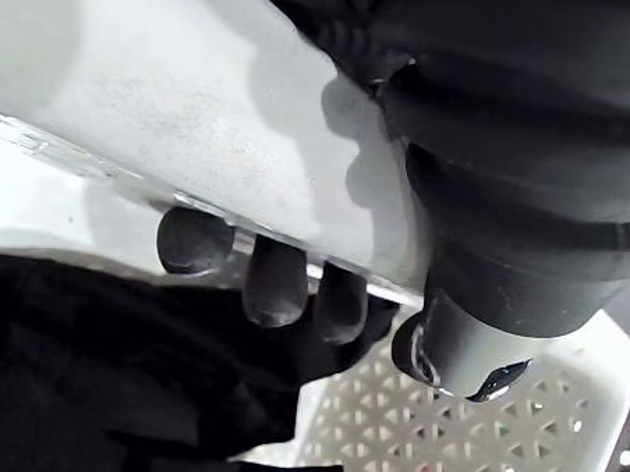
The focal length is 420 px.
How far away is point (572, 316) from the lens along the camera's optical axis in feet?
0.232

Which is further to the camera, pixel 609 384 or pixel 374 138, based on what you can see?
pixel 609 384

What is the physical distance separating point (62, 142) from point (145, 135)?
0.48 inches

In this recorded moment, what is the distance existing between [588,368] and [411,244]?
0.123 meters

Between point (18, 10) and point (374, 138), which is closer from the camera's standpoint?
point (18, 10)

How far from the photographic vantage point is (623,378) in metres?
0.153

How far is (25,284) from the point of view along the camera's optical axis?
16.2cm

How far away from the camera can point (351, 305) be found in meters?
0.125

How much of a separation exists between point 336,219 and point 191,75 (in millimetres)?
33

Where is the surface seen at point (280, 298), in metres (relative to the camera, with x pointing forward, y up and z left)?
(0.106, -0.016, 0.009)

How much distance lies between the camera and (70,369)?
0.528ft

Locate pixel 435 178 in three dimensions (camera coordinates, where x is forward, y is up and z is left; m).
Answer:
(0.067, 0.009, -0.019)

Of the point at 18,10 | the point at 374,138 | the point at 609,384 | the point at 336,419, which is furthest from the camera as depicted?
the point at 336,419

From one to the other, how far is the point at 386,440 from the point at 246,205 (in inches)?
7.36

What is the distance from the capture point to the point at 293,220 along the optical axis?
0.075 metres

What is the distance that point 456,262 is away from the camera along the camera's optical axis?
73 millimetres

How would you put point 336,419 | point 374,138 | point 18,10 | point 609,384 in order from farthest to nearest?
point 336,419 > point 609,384 > point 374,138 > point 18,10

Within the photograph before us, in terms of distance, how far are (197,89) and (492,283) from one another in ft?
0.183

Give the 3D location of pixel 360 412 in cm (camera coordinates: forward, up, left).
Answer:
(22.6, -9.6, -2.5)

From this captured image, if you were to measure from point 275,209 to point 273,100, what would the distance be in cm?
1.8

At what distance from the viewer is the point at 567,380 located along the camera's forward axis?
6.51 inches

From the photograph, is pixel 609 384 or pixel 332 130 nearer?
pixel 332 130

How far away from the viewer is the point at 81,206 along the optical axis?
0.162 m
